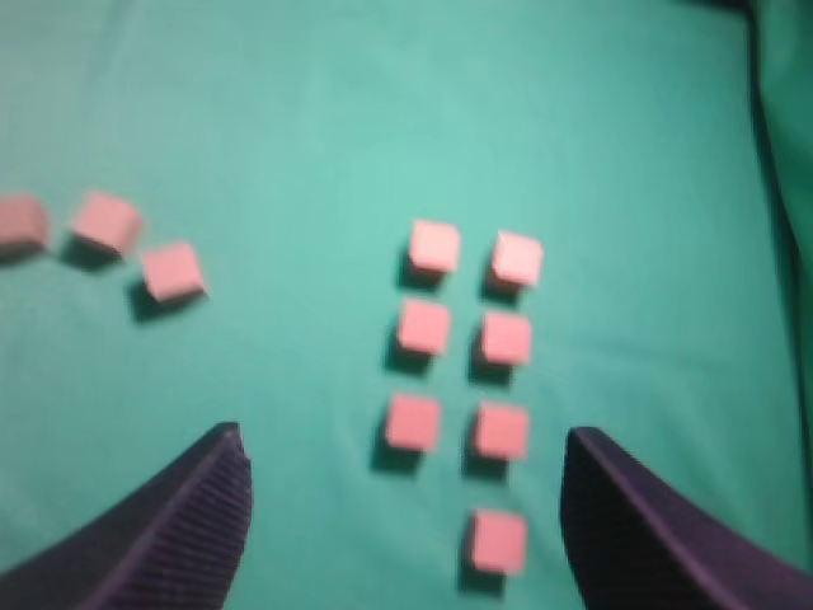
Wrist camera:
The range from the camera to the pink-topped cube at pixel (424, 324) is 40.1 centimeters.
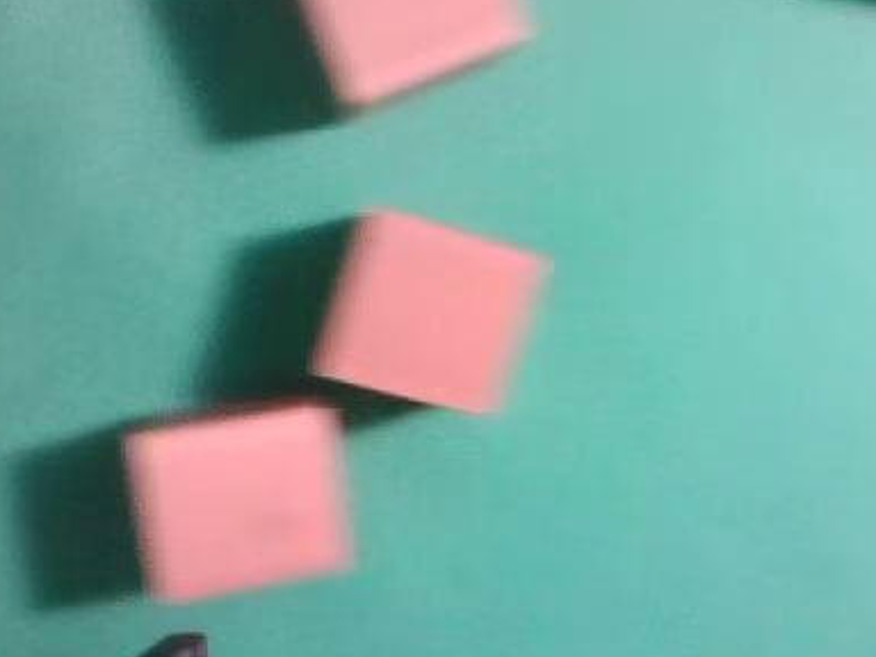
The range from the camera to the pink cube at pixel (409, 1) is 17.8 centimeters.
